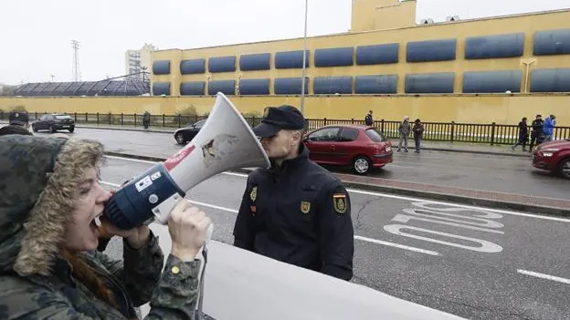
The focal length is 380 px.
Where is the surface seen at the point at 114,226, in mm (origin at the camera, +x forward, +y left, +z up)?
(1205, 538, -210)

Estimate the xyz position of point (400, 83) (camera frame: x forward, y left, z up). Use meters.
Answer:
(27.72, -8.51, 5.66)

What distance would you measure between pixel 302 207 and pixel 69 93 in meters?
58.3

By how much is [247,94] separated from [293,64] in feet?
18.0

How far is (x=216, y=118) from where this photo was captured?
4.95 ft

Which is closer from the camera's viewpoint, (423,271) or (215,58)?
(423,271)

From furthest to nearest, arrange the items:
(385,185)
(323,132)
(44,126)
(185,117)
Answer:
(185,117)
(44,126)
(323,132)
(385,185)

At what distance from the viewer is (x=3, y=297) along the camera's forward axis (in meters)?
0.89

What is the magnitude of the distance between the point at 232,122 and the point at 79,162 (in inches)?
23.8

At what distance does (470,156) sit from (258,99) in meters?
20.0

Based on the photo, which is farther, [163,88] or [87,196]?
[163,88]

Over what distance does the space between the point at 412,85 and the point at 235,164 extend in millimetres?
27626

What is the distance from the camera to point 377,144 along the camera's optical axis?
10616 millimetres

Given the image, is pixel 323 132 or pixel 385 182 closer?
pixel 385 182

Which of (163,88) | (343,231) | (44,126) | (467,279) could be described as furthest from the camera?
(163,88)

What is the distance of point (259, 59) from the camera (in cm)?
3372

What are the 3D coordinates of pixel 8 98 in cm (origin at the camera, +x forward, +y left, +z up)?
(4784, 3502, 778)

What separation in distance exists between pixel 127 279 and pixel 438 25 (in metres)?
28.5

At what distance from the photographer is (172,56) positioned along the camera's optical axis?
127 ft

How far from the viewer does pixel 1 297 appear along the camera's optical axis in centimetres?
89

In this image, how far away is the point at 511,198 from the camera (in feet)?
25.0

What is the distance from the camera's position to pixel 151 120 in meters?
34.7

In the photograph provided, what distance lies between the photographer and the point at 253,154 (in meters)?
1.59
